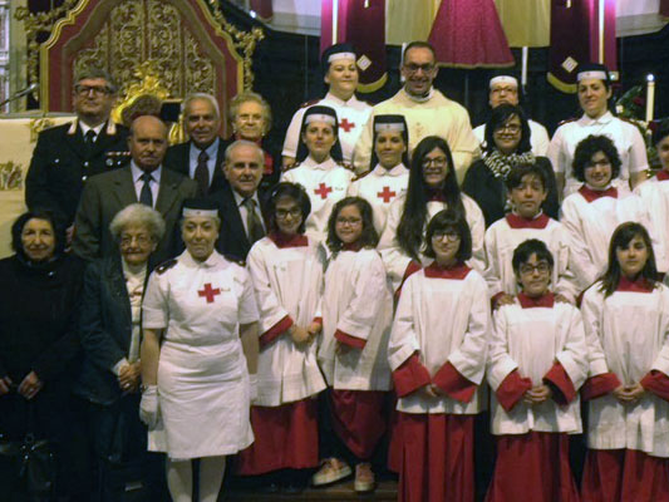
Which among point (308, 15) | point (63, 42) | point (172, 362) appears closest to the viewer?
point (172, 362)

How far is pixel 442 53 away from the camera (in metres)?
8.92

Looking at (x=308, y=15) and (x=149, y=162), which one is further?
(x=308, y=15)

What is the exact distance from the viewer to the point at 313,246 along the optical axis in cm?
507

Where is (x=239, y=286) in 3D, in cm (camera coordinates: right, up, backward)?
(-44, -16, -460)

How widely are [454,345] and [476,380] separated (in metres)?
0.19

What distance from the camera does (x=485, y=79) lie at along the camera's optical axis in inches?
374

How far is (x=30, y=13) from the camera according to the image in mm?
7841

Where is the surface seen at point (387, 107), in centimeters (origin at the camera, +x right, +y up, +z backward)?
(31, 85, -595)

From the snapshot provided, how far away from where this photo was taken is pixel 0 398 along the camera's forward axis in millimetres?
4640

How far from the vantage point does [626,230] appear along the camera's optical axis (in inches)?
182

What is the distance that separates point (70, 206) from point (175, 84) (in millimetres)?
2789

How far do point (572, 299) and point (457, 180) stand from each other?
0.95m

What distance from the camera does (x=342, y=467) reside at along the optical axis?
5.05 metres

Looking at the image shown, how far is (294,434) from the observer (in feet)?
16.3

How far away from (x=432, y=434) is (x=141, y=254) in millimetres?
1591

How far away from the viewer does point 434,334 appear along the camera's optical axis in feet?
15.4

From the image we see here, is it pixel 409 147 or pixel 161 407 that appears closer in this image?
pixel 161 407

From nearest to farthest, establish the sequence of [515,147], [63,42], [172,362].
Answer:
[172,362] < [515,147] < [63,42]

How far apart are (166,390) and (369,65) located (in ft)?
16.8

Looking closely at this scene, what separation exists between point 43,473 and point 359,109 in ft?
9.48

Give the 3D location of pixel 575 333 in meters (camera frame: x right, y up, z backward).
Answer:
(1.10, -0.38, -4.58)
